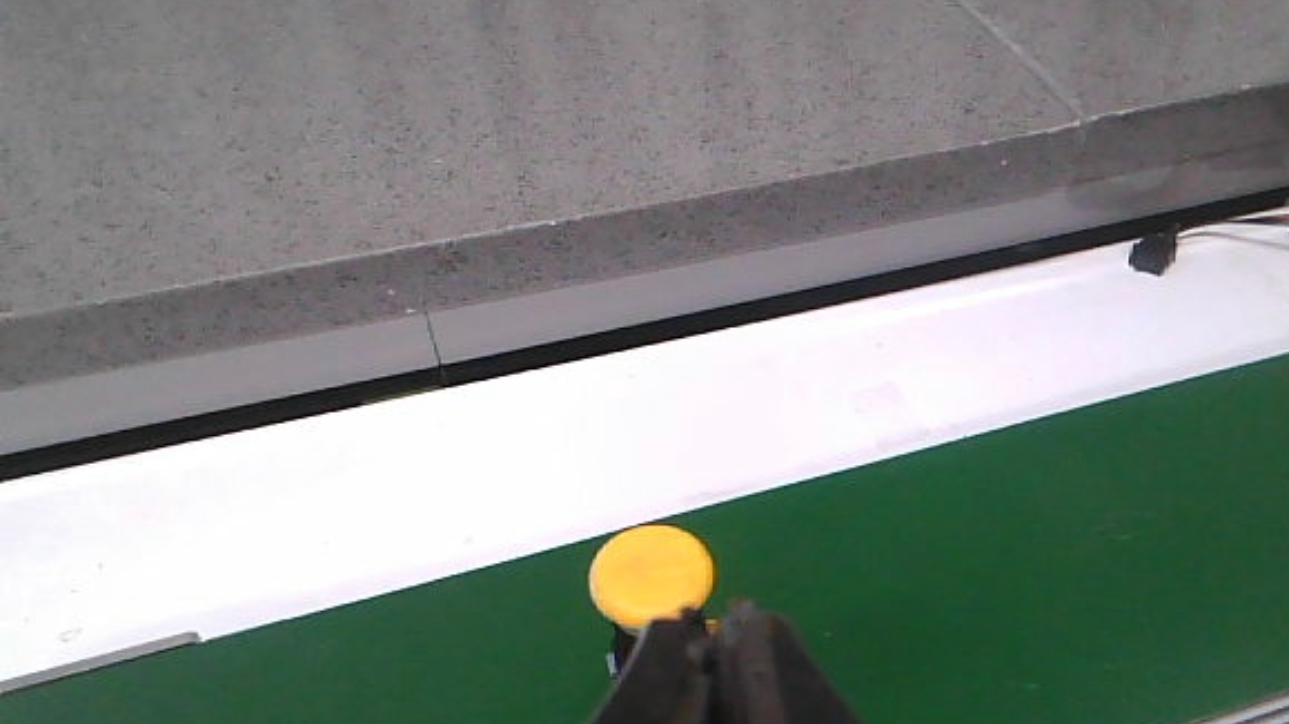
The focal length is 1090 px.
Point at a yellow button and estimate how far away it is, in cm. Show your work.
Position in the image: (655, 571)
Endpoints: (590, 592), (708, 555)
Size in the image = sqrt((708 - 590)**2 + (592 - 555)**2) = 124 px
True size ~ 2.9 cm
Depth = focal length * true size / size in the image = 1090 * 2.9 / 124 = 25.5 cm
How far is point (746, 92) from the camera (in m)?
0.64
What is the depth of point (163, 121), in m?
0.64
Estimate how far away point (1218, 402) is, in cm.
47.1
